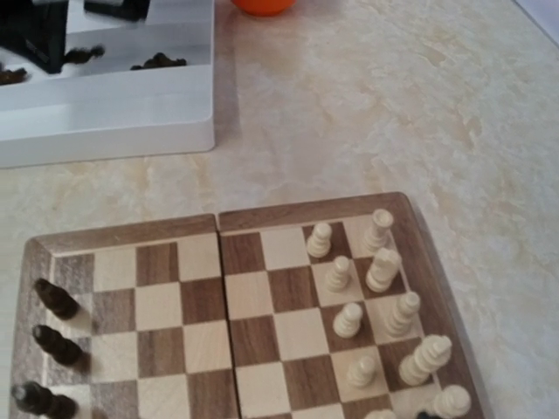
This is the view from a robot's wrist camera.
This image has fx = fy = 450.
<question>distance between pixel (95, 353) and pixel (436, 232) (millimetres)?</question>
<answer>264mm.</answer>
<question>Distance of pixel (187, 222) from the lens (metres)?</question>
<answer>0.314m.</answer>
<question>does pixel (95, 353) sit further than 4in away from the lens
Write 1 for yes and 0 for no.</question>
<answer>1</answer>
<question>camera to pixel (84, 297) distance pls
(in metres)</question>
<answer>0.281m.</answer>
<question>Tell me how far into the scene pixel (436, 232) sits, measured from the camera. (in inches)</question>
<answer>13.5in.</answer>
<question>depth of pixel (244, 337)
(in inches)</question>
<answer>10.5in.</answer>
